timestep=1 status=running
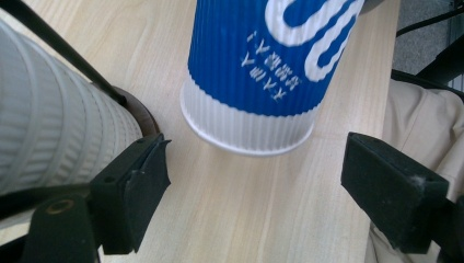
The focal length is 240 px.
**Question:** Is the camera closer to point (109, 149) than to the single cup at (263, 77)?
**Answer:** no

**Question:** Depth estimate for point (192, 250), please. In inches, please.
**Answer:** Somewhere near 7.0 in.

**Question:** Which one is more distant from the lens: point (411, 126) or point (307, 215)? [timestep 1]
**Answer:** Point (411, 126) is further away.

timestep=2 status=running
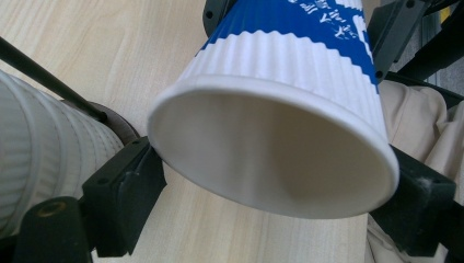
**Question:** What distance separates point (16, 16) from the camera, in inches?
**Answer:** It's 7.5 in away.

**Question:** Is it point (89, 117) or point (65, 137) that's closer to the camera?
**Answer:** That would be point (65, 137).

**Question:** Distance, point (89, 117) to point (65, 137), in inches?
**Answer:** It comes to 2.2 in.

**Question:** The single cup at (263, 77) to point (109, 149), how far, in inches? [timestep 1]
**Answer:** It's about 3.5 in.

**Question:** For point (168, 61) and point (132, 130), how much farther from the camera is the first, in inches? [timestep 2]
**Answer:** Point (168, 61) is 1.1 in farther back.

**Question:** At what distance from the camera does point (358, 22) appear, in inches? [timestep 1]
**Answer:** Approximately 9.3 in.

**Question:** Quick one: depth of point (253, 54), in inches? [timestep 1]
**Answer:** I'd estimate 3.1 in.

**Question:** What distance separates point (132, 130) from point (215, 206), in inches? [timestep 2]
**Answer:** Best guess: 3.3 in.

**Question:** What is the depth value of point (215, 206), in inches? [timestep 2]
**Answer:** Point (215, 206) sits about 7.1 in away.

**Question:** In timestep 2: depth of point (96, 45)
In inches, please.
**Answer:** It's about 7.6 in away.

